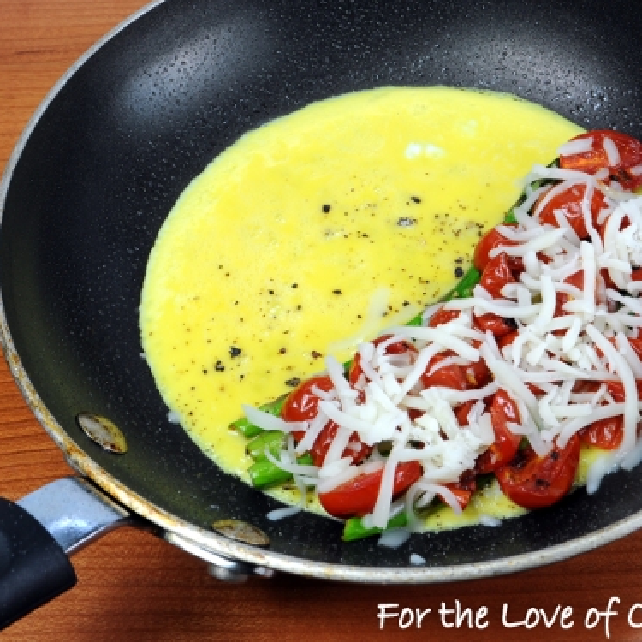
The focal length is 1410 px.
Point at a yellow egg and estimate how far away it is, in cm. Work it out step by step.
Location: (326, 242)
Endpoints: (154, 372), (517, 98)
Apparent size = sqrt((517 - 154)^2 + (372 - 98)^2) = 455 px
True size ≈ 13.6 cm
Distance = focal length * true size / apparent size = 1410 * 13.6 / 455 = 42.1 cm
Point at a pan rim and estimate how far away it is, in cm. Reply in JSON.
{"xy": [420, 572], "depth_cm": 30.7}
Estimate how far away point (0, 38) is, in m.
0.49
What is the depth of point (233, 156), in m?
0.45
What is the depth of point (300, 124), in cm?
45.4
